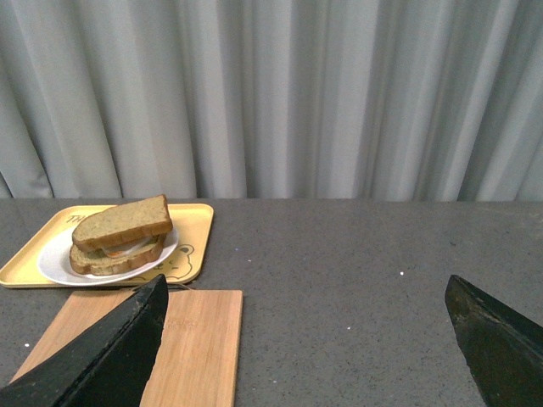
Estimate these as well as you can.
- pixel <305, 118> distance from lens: 27 inches
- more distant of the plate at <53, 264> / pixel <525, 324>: the plate at <53, 264>
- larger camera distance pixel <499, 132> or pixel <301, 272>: pixel <499, 132>
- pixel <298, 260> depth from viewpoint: 22 inches
